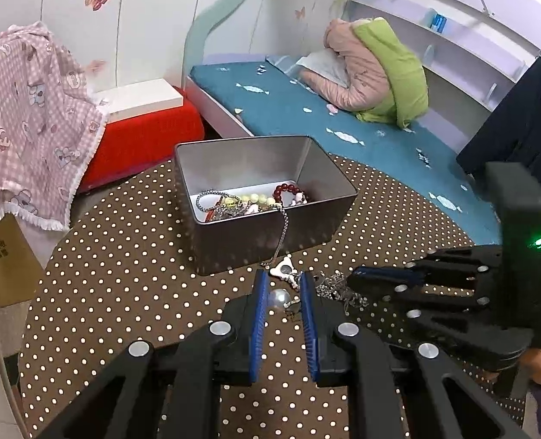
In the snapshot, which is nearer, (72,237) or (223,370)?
(223,370)

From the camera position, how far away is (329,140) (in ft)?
3.26

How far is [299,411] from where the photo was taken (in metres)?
0.15

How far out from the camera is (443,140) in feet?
4.49

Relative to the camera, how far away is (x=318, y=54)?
1251mm

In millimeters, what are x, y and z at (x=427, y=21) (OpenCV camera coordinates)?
(921, -1180, 1029)

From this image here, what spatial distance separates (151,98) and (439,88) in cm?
162.1

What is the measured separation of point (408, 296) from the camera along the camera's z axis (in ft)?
0.50

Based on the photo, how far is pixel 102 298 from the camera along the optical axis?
0.579ft

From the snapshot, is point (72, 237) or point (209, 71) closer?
point (72, 237)

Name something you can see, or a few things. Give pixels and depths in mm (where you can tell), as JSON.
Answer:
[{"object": "bed", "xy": [326, 124], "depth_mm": 1088}, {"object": "red stool", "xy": [145, 133], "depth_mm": 1032}, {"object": "brown dotted table", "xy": [132, 261], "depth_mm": 205}, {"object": "pearl", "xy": [277, 298]}, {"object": "pink checked cloth", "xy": [3, 116]}, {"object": "white pendant", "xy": [284, 268], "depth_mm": 233}]

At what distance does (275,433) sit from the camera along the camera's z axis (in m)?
0.14

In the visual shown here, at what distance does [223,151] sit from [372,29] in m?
1.33

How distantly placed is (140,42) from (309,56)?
36.01 inches

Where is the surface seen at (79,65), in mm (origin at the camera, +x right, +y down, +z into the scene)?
(-774, -601, 708)

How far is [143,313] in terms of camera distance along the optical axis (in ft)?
0.59

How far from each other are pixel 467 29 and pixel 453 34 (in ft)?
0.37

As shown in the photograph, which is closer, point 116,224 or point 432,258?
point 432,258
